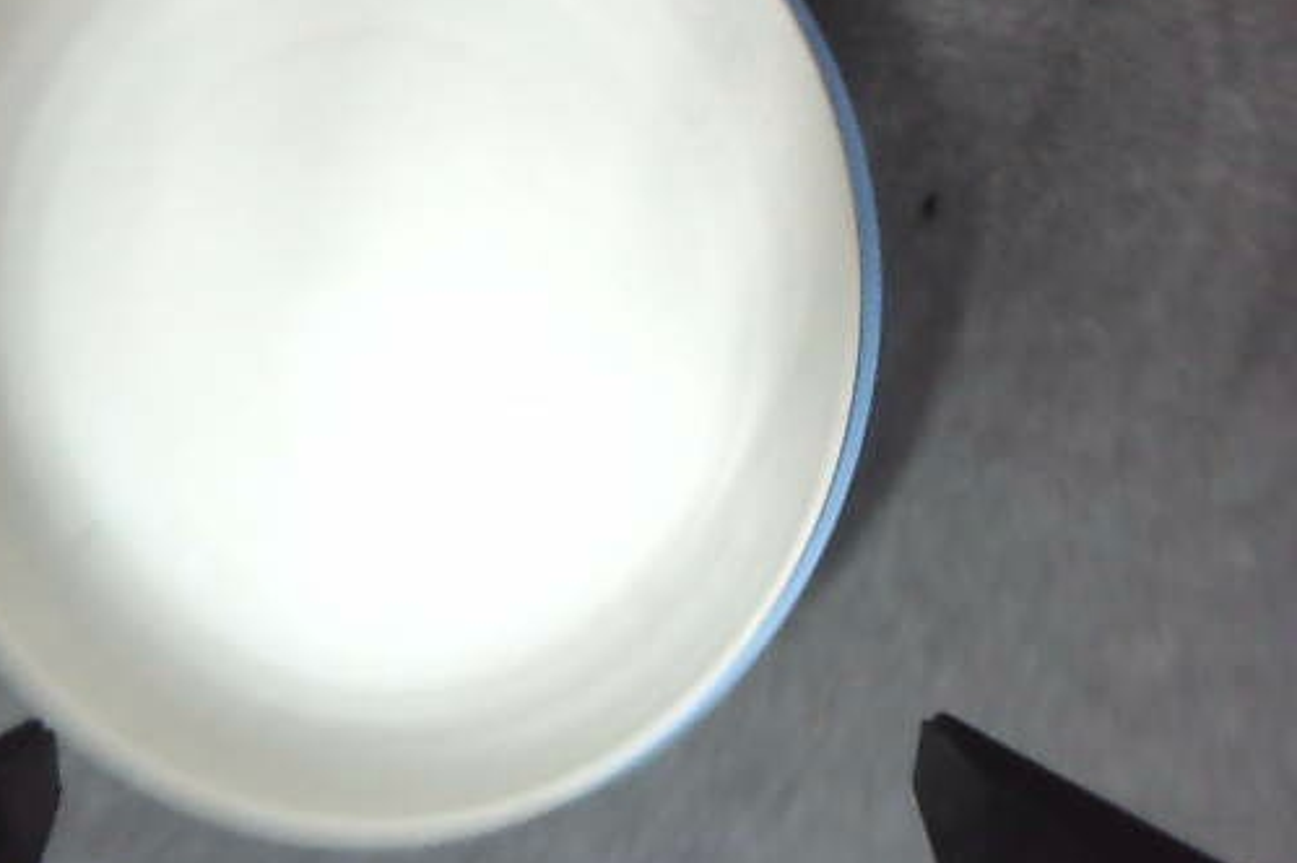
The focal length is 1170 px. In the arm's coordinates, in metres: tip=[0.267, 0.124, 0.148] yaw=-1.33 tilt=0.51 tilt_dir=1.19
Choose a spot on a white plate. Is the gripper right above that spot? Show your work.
White plate: at (365, 323)
Where the gripper would land: (720, 596)
Gap right in the picture ≈ -0.079 m
Gap up in the picture ≈ 0.051 m
Picture right, in the arm's axes = (cos(yaw), sin(yaw)) = (cos(-1.33), sin(-1.33)) = (0.238, -0.971)
Picture up, in the arm's axes = (-sin(yaw), cos(yaw)) = (0.971, 0.238)
Move = gap right × picture right + gap up × picture up = -0.079 × (0.238, -0.971) + 0.051 × (0.971, 0.238) = (0.031, 0.089) m
Goal = tip + move = (0.267, 0.124) + (0.031, 0.089) = (0.298, 0.213) m
Distance to move = √(0.031² + 0.089²) = 0.094 m
Lined up (within 0.02 m)? 0.094 ≥ 0.02, so no
